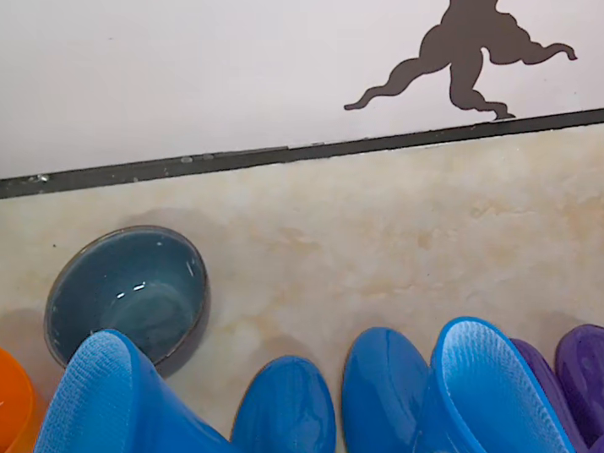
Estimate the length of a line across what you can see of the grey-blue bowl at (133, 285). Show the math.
Actual size ≈ 13.5 cm
Edge pixels: (50, 289), (207, 304)
Size in the image = sqrt((207 - 50)^2 + (304 - 289)^2) = 158 px
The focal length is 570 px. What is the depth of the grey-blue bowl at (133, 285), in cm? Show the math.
Depth = focal length * actual size / size in the image = 570 * 13.5 / 158 = 48.7 cm
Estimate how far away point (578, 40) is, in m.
0.603
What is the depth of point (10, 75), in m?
0.570
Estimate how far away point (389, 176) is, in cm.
60.8
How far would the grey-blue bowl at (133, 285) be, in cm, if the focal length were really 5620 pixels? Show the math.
Depth = focal length * actual size / size in the image = 5620 * 13.5 / 158 = 480.2 cm
